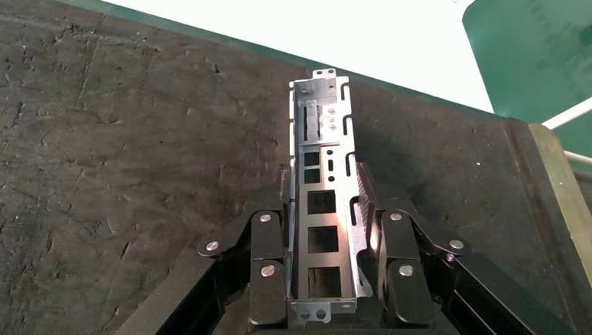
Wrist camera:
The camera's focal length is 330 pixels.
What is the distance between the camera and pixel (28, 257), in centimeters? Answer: Its depth is about 14.0 cm.
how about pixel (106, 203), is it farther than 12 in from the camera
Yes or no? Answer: no
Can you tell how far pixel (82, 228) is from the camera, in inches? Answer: It's 5.9 in away.
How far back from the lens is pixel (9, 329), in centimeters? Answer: About 13.0 cm from the camera.
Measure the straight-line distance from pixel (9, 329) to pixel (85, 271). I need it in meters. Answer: I'd say 0.030 m.
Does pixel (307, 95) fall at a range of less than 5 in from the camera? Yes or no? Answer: no
